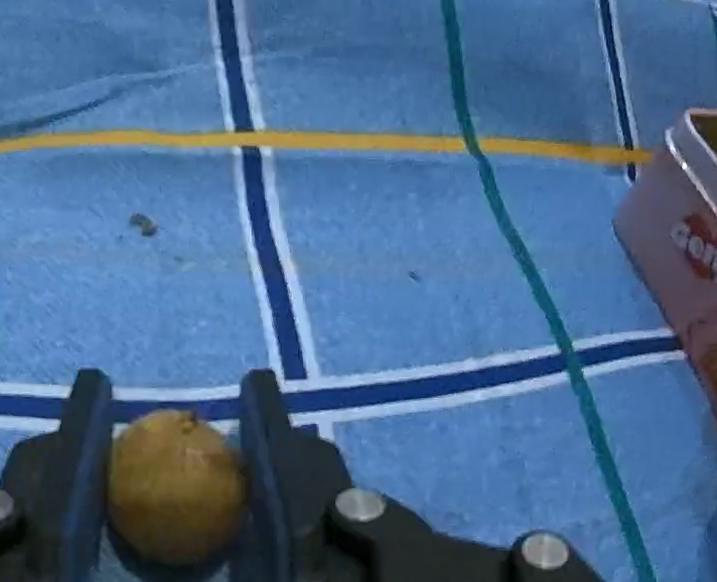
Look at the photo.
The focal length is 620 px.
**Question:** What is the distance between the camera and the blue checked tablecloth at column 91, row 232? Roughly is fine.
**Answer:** roughly 15 cm

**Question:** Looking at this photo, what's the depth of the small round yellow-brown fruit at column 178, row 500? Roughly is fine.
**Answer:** roughly 10 cm

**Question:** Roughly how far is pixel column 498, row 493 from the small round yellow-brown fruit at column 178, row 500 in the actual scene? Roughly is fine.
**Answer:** roughly 8 cm

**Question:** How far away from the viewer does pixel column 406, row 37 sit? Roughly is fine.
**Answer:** roughly 19 cm

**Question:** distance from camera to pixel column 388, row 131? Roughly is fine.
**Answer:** roughly 19 cm

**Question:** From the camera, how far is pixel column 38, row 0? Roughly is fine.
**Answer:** roughly 15 cm

